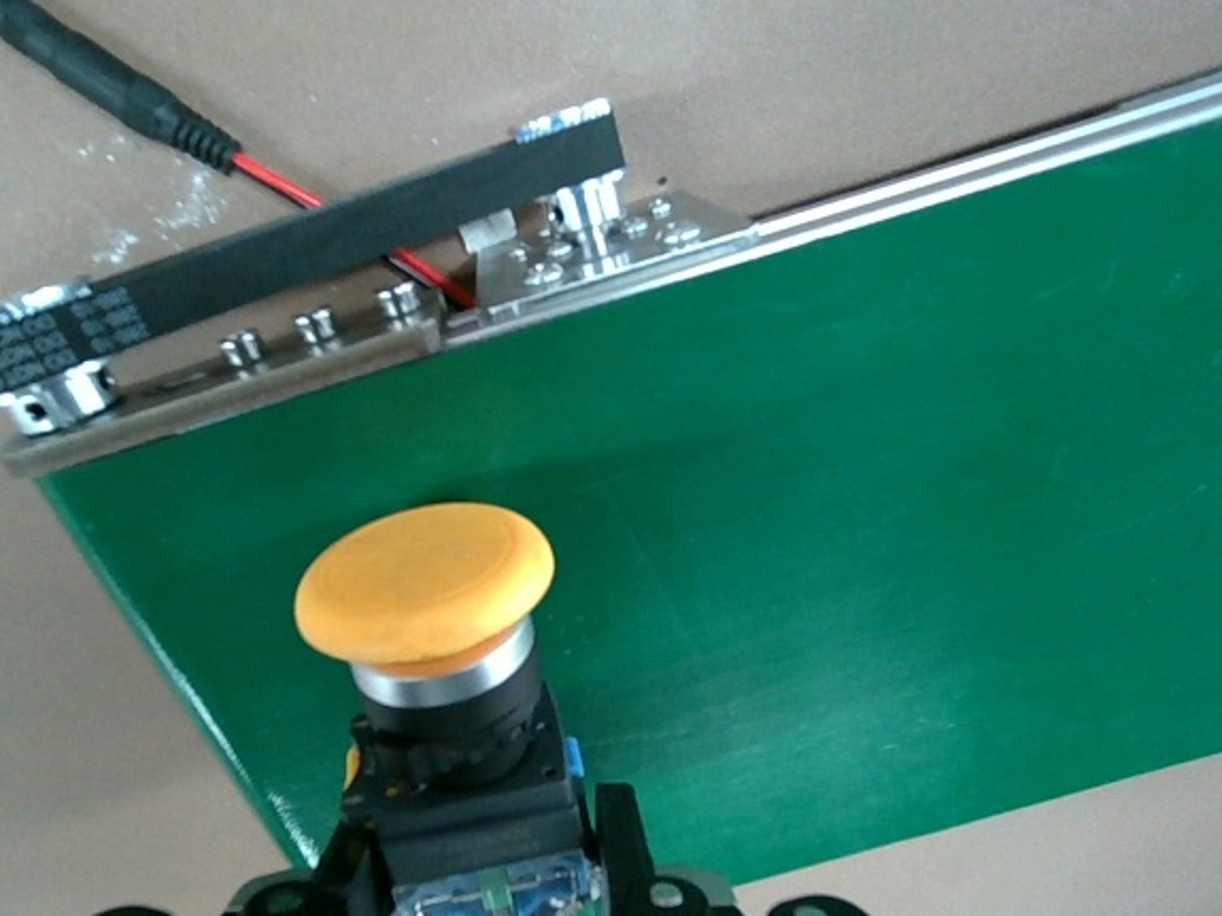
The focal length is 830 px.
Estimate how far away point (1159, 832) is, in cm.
32.2
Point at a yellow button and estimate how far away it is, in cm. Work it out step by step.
Position in the image: (426, 585)
Edge pixels: (298, 622), (554, 558)
Apparent span = sqrt((554 - 298)^2 + (622 - 558)^2) = 264 px
Actual span: about 3.9 cm
Depth = focal length * actual span / apparent span = 830 * 3.9 / 264 = 12.3 cm
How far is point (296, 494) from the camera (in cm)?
14.7
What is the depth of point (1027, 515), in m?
0.161
